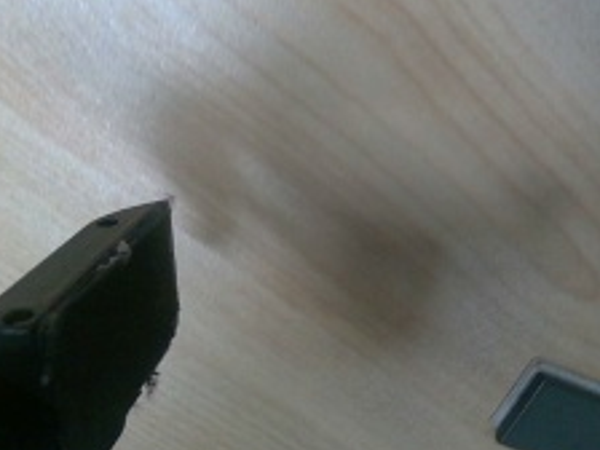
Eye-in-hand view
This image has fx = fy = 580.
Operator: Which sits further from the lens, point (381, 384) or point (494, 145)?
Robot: point (381, 384)
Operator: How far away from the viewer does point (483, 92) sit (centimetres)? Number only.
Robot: 10.5
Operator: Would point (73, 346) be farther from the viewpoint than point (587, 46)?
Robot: No.
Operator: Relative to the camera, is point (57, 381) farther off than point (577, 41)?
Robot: No.
